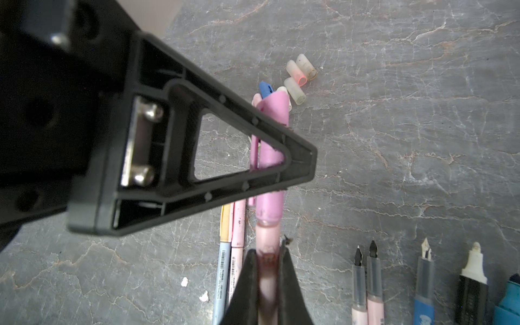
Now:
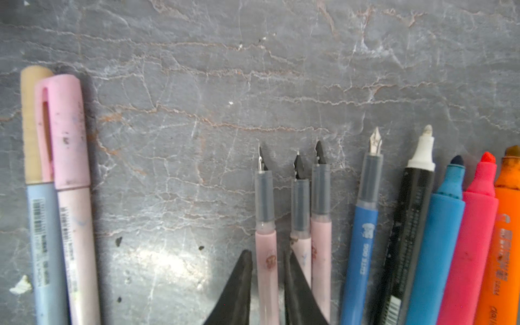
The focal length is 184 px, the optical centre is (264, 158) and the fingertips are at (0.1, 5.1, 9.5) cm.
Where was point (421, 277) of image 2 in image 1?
out of view
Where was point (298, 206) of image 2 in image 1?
[358, 286]
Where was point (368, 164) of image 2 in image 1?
[422, 266]
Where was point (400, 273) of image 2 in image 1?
out of view
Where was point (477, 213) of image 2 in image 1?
out of view
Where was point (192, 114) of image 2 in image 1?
[297, 213]
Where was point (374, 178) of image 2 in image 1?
[427, 278]
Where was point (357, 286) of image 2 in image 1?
out of view
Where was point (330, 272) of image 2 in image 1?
out of view
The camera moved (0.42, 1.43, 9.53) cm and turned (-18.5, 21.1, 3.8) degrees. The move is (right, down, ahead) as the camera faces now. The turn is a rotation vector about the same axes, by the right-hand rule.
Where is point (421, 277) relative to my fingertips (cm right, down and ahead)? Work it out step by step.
Match in image 1: out of view, so can't triangulate
Depth by eye: about 10.2 cm
Right of the camera: about 8.7 cm
Down from the camera: about 6.2 cm
From the fingertips = (right, down, depth) - fingertips = (8.7, 6.2, 10.2) - (0.1, 5.1, 9.5) = (8.6, 1.1, 0.7) cm
Between the fingers? no
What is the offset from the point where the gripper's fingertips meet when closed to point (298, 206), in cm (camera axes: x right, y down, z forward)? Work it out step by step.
Match in image 1: (358, 286)
Lens distortion: small, but non-square pixels can throw off triangulation
Depth by eye: about 10.5 cm
Right of the camera: about 2.0 cm
Down from the camera: about 2.6 cm
From the fingertips = (right, down, depth) - fingertips = (2.0, 2.6, 10.5) - (0.1, 5.1, 9.5) = (1.9, -2.5, 1.0) cm
Between the fingers? no
